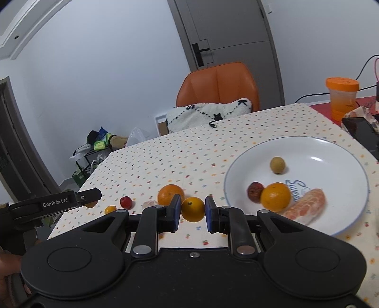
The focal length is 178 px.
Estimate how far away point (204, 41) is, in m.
1.423
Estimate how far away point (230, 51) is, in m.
1.461
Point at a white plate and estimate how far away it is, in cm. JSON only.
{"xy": [332, 151], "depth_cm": 22.5}
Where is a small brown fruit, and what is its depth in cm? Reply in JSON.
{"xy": [278, 165], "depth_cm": 25.9}
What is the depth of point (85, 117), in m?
1.808
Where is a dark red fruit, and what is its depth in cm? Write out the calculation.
Pixel: (255, 191)
Opposite edges: (251, 201), (257, 181)
Apparent size = sqrt((257 - 251)^2 + (201 - 181)^2) = 21 px
Actual size: about 2.8 cm
Depth = focal length * actual size / apparent size = 178 * 2.8 / 21 = 23.7 cm
